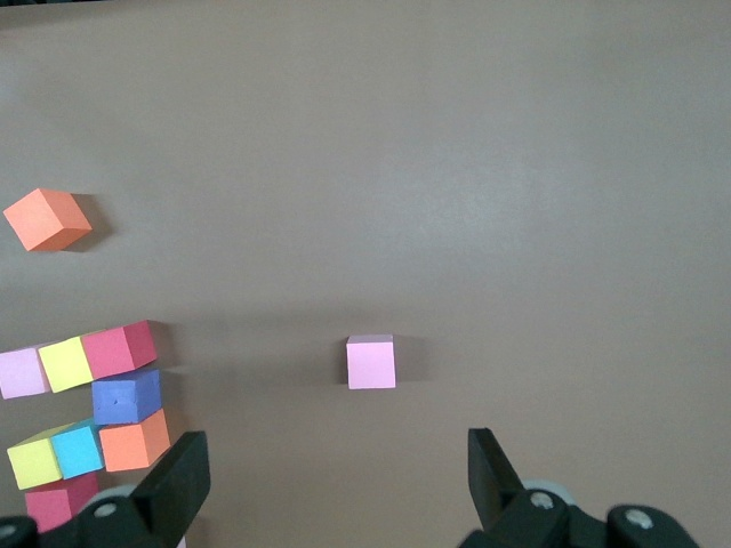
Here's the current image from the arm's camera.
Which direction, left or right as seen by the camera, moves the light blue block at [77, 445] horizontally farther from the pink block at [371, 364]?
1) left 2) right
-> 1
Does the left half of the photo contain less or more of the light blue block at [77, 445] than the right half?
1) more 2) less
-> 1
If a laser dot intended for the small yellow matte foam cube at [34, 461] fell on the pink block at [371, 364], would the dot be off to the left or right of where it should be?
1) right 2) left
-> 1
